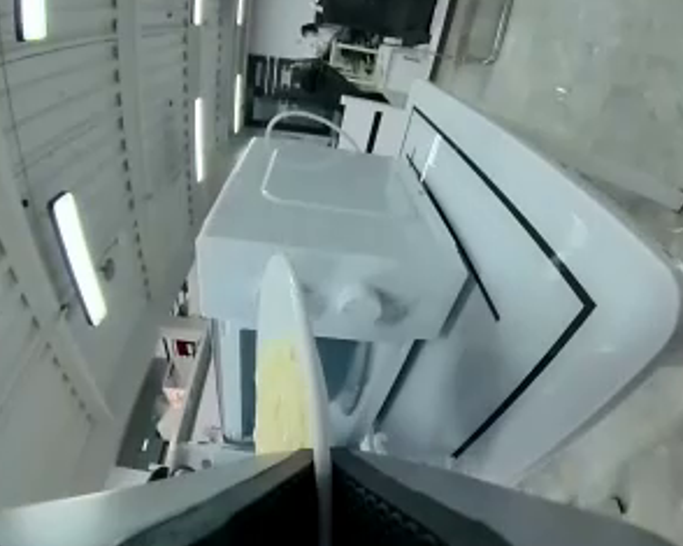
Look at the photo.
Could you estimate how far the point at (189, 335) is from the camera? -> 4212 mm.
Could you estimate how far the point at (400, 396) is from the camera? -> 492 mm.
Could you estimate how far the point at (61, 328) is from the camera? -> 2228 mm.
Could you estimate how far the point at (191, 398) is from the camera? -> 3327 mm.
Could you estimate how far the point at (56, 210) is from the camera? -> 1826 mm.
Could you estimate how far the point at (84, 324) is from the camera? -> 2844 mm.
